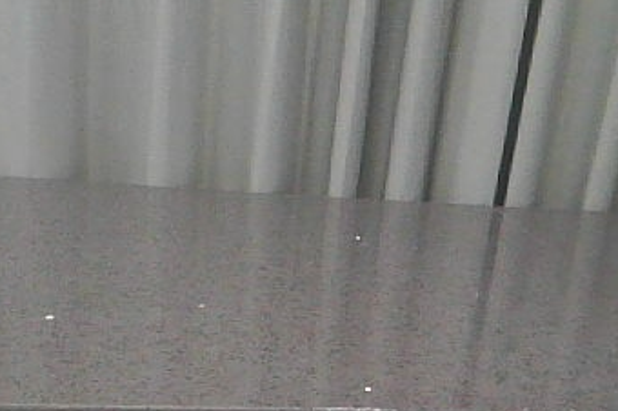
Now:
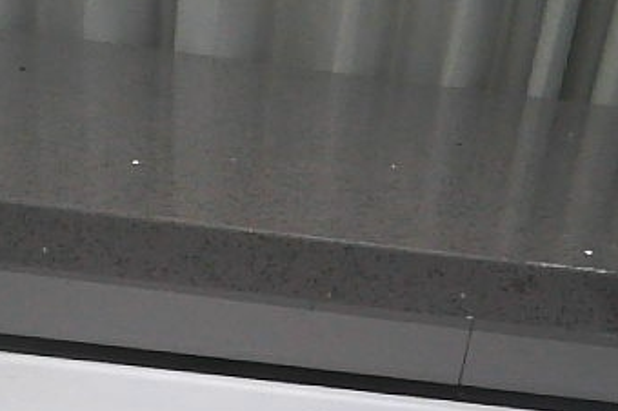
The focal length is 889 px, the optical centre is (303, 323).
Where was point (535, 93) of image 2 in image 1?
[335, 193]
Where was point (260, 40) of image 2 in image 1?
[75, 159]
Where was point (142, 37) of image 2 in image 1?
out of view
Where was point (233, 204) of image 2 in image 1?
[50, 376]
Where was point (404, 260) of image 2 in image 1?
out of view
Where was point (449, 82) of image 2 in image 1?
[257, 185]
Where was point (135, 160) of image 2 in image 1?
out of view
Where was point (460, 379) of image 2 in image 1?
out of view
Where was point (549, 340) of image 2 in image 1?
out of view
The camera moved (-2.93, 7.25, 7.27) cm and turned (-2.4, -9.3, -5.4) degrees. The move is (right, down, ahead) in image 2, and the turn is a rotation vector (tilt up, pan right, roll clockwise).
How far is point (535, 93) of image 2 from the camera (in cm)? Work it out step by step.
Same point in image 1: (335, 193)
Lens distortion: small
With the camera's turn undone = (335, 193) rotated by (2.4, 9.3, 5.4) degrees = (497, 162)
Parallax in y = 162 - 93 = 69 px
Pixels from centre = 162 - 323 = -161 px
Depth = (focal length * move down - pixels from centre * move ahead) / parallax = (889 * 7.25 - (-161) * 7.27) / 69 = (6445.25 - (-1170.47)) / 69 = 7615.72 / 69 = 110.4 cm
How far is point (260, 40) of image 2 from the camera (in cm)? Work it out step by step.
Same point in image 1: (75, 159)
Lens distortion: small
With the camera's turn undone = (75, 159) rotated by (2.4, 9.3, 5.4) degrees = (240, 111)
Parallax in y = 111 - 40 = 71 px
Pixels from centre = 111 - 323 = -212 px
Depth = (focal length * move down - pixels from centre * move ahead) / parallax = (889 * 7.25 - (-212) * 7.27) / 71 = (6445.25 - (-1541.24)) / 71 = 7986.49 / 71 = 112.5 cm
